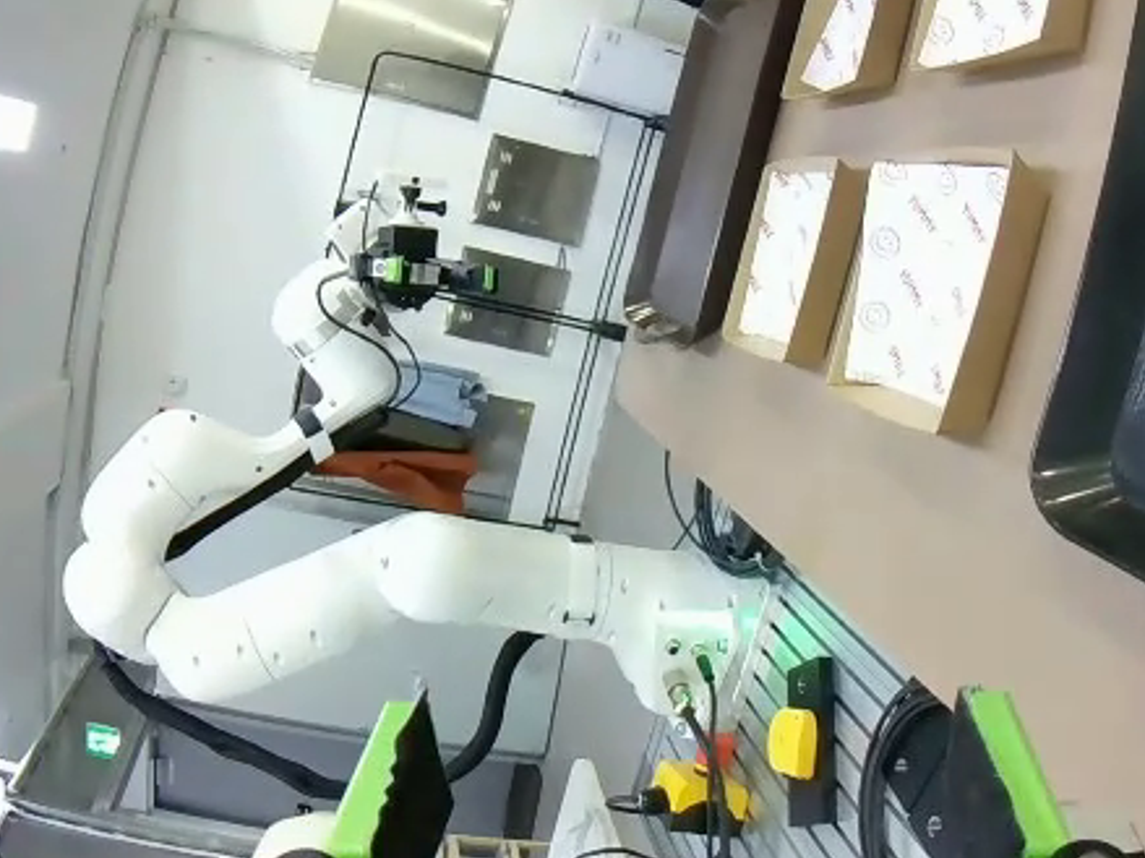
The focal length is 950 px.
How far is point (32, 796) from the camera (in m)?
3.114
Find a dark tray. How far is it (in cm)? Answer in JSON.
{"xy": [726, 110], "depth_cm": 86.6}
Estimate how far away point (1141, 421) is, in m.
0.346
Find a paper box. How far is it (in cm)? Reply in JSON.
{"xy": [807, 220], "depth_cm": 66.4}
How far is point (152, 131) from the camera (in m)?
3.529
